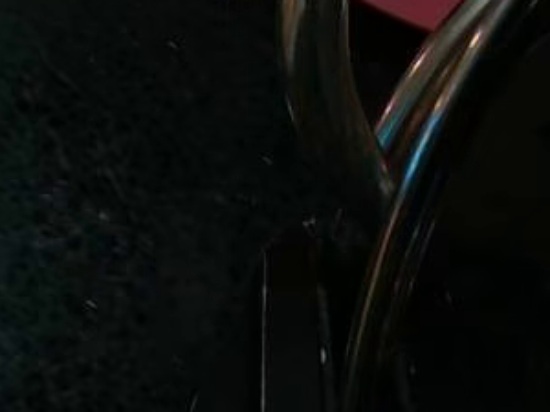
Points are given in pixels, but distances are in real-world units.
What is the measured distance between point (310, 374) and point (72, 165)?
138 millimetres

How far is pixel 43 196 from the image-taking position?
0.190 meters

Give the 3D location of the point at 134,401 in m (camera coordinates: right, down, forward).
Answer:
(-0.032, 0.044, 0.174)

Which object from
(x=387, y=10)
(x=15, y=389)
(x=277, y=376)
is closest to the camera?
(x=277, y=376)

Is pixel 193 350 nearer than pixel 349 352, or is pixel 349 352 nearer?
pixel 349 352

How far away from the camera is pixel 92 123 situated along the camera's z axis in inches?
8.05

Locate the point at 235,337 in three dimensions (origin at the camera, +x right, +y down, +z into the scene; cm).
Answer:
(-0.4, 1.4, 8.0)

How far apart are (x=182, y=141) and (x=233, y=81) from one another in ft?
0.095

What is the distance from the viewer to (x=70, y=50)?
0.701ft

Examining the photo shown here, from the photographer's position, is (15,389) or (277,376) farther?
(15,389)

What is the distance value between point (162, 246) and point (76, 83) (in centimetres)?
5.4

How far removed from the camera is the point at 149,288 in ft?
0.616

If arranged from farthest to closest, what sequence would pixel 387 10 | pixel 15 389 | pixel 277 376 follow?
pixel 387 10
pixel 15 389
pixel 277 376

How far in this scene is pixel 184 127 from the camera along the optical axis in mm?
213

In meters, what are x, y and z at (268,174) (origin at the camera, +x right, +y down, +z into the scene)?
(-0.001, -0.010, 0.215)

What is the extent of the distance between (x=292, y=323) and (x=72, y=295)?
4.49 inches

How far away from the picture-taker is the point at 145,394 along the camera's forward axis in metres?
0.176

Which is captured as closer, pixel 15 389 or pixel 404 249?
pixel 404 249

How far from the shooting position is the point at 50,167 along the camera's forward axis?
19.4 centimetres

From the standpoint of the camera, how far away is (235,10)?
240 mm

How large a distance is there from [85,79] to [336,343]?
0.494 ft

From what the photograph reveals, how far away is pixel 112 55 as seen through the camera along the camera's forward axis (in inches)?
8.54
